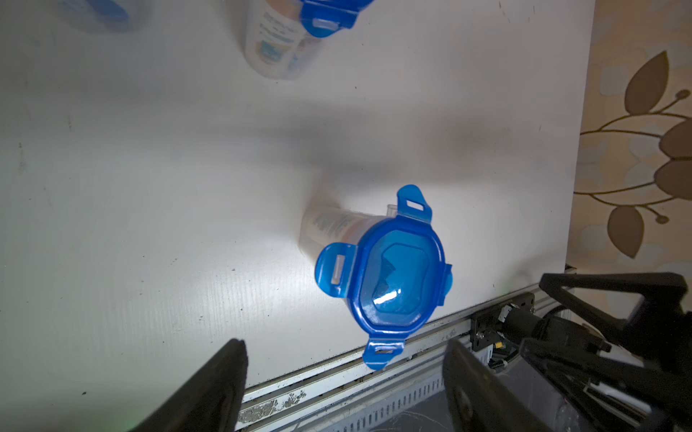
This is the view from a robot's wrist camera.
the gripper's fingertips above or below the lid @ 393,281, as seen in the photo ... below
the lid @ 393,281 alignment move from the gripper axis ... right by 3.4 cm, down by 2.9 cm
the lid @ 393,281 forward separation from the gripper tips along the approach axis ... 7.2 cm
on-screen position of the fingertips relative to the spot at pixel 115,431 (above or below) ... above
